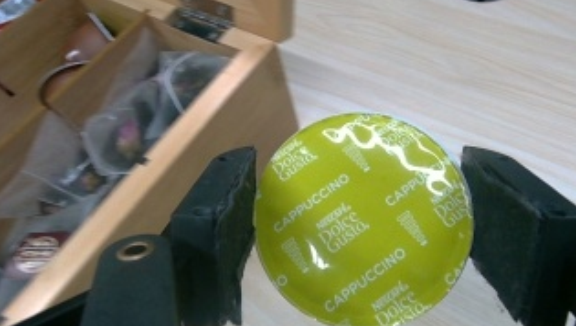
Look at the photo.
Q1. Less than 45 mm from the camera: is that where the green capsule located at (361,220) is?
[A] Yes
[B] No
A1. B

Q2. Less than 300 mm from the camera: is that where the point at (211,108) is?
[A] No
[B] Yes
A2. B

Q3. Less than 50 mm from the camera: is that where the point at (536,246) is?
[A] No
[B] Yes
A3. A

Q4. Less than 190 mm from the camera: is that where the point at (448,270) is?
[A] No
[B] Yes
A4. B

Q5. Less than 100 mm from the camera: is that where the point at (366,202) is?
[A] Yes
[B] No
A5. A

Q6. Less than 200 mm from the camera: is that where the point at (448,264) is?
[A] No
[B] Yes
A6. B

